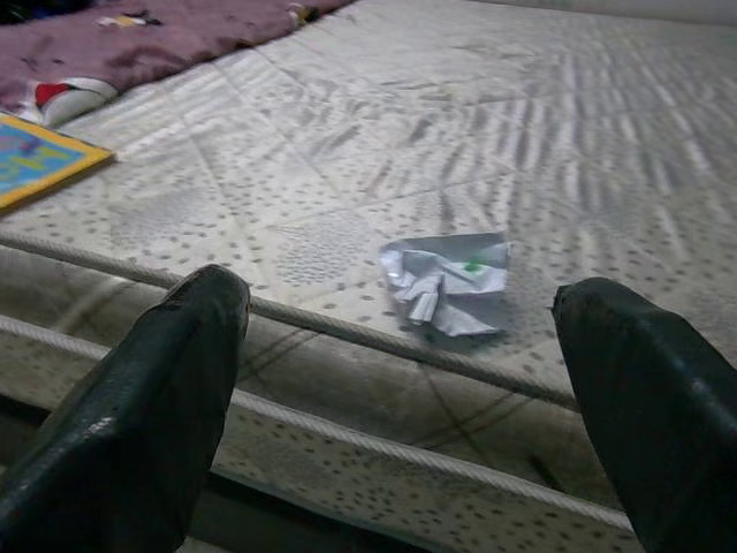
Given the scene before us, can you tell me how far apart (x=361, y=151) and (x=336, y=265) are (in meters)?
0.209

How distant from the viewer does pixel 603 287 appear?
0.090 metres

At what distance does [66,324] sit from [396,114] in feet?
1.475

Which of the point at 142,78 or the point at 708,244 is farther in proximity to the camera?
the point at 142,78

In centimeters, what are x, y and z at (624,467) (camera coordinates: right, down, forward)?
(4.3, 3.2, 7.7)

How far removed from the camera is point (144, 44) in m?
0.713

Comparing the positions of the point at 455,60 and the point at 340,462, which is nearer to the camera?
the point at 340,462

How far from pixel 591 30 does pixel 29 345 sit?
1.239m

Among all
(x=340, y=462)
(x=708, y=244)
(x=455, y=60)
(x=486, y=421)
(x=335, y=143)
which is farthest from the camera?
(x=455, y=60)

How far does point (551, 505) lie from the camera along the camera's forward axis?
28.7cm

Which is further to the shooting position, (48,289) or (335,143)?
(335,143)

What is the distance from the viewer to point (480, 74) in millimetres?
776

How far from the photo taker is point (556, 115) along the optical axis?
0.640m

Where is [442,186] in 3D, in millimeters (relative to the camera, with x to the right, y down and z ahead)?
(76, -88, 470)

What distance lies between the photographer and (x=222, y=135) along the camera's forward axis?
557 millimetres

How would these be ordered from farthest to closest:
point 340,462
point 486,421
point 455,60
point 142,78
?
point 455,60, point 142,78, point 340,462, point 486,421

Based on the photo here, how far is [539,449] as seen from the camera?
0.929ft

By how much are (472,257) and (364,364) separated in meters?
0.098

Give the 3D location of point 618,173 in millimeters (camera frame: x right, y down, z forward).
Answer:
(275, -110, 508)

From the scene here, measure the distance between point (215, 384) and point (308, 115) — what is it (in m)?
0.579

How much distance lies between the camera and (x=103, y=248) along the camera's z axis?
0.378 m

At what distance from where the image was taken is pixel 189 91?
0.678 m

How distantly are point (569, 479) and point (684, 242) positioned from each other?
0.250m
